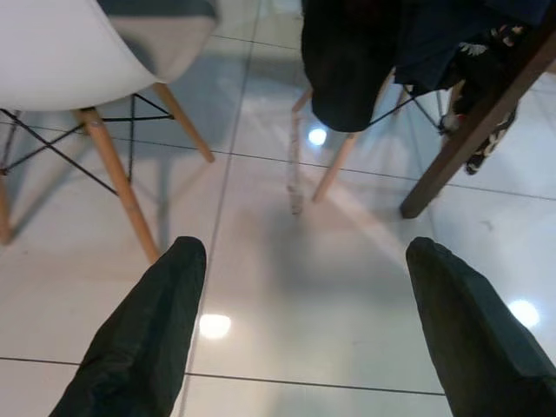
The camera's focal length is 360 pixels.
Query: Range to the point at (316, 200) (cm)? Roughly is fine.
Result: 89 centimeters.
Query: the point at (23, 56) vs the point at (505, 195), which is further away
Result: The point at (505, 195).
Query: Could you check which is nearer to the camera, the point at (519, 281) or the point at (473, 340)?
Result: The point at (473, 340).
